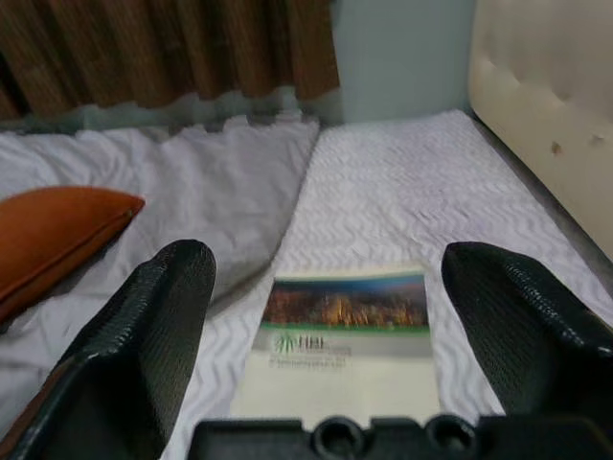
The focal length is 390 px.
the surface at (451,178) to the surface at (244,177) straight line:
41.1 cm
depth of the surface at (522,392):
7.1 cm
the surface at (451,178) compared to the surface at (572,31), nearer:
The surface at (572,31)
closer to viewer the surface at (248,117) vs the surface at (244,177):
The surface at (244,177)
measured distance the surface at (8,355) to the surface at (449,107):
103.5 cm
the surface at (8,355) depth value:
41.7 cm
